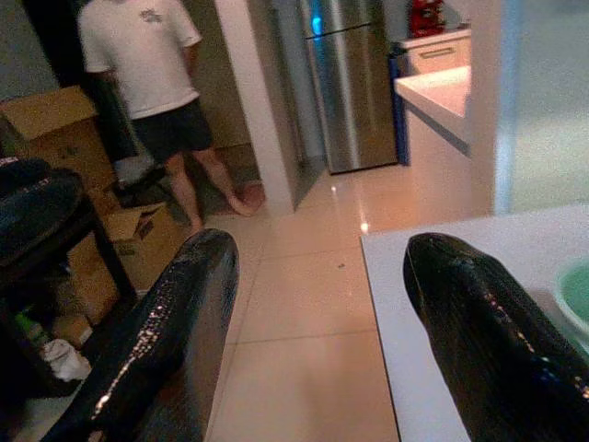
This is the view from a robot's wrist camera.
Next: the spot at x=511, y=317 or the spot at x=459, y=224, which is closer to the camera?
Answer: Closer: the spot at x=511, y=317
Quick one: how much further out is the spot at x=538, y=41 than the spot at x=201, y=261, in cm?
Answer: Approximately 31.7 centimetres.
Tell me the distance between the camera and the spot at x=537, y=115. In cm, please.
Answer: The depth is 42.8 centimetres.
depth from camera for the spot at x=496, y=81
In cm, please.
Answer: The depth is 41.4 centimetres.
Checking: how far is the spot at x=458, y=303 from my camera right now, in cm?
Answer: Its depth is about 7.4 centimetres.
How far is the spot at x=458, y=303 from the spot at x=537, y=115, in cm?
Answer: It's about 45.2 centimetres.
Give me the direct distance from the spot at x=201, y=261 to the spot at x=511, y=317. In cm, please.
Answer: Just about 5.8 centimetres.
